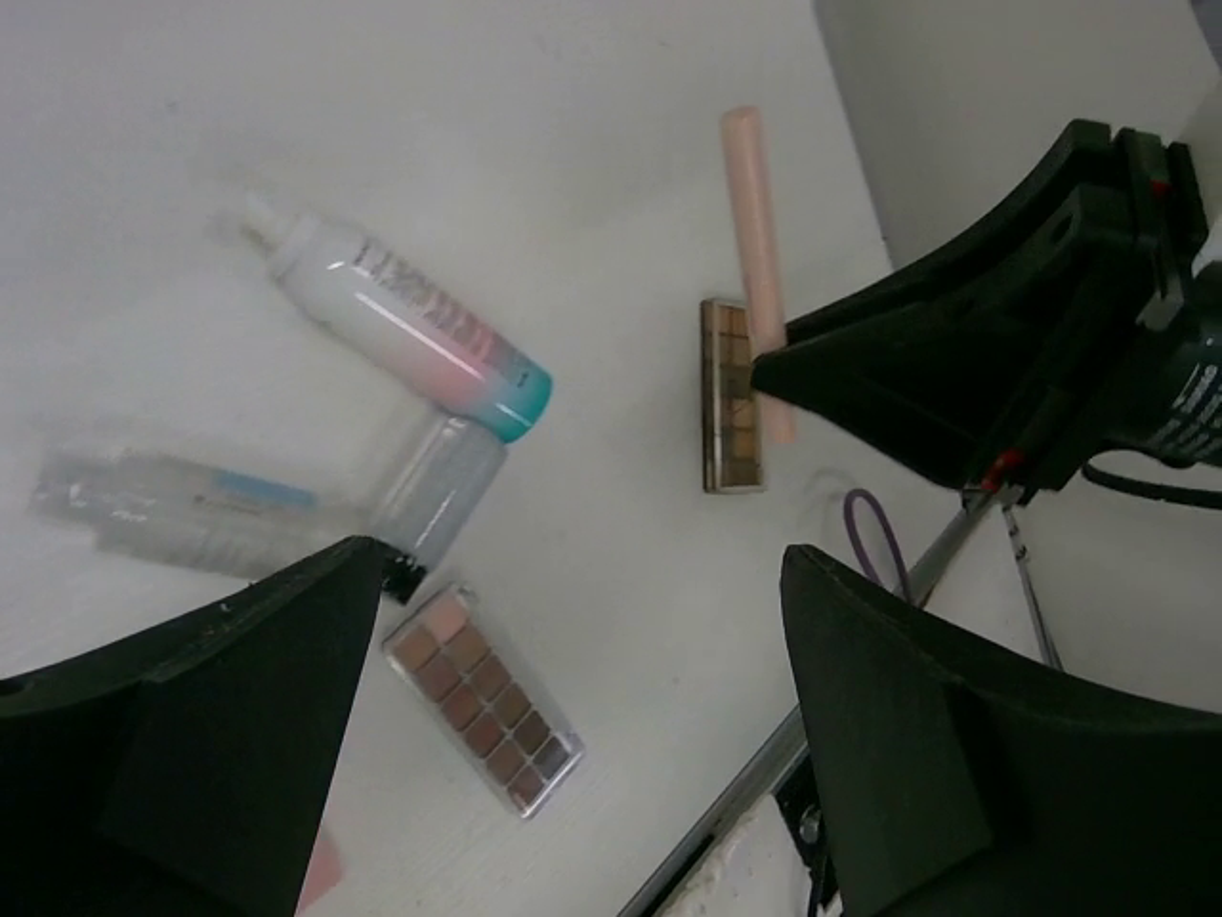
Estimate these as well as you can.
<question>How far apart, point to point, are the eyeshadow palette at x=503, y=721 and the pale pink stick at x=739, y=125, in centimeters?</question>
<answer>30.8 cm</answer>
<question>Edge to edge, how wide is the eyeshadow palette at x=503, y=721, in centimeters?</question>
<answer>5.1 cm</answer>
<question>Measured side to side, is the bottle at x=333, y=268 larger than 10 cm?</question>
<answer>no</answer>
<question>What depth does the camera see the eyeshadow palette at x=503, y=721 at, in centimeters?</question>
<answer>39.4 cm</answer>
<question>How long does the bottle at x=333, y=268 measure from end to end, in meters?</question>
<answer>0.152 m</answer>
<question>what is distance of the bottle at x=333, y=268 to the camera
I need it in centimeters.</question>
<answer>30.6 cm</answer>
